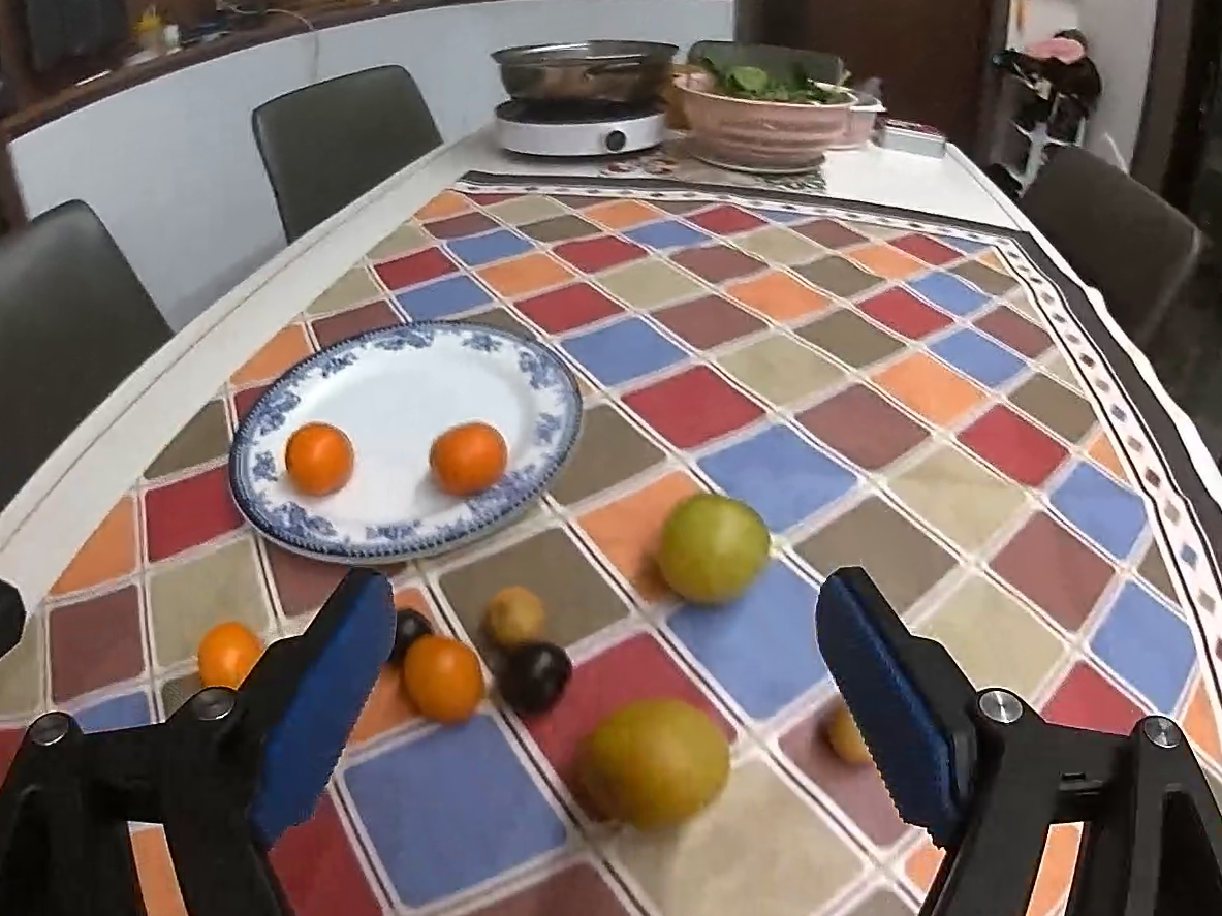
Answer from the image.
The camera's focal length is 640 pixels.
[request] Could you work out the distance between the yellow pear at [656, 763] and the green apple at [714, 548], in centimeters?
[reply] 9.8 cm
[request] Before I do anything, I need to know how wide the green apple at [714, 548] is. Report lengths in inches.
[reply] 1.8 in
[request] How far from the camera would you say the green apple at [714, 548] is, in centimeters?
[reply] 25.3 cm
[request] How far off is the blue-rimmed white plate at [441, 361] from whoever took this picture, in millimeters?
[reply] 428 mm
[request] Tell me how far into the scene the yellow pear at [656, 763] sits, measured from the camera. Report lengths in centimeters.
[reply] 17.7 cm
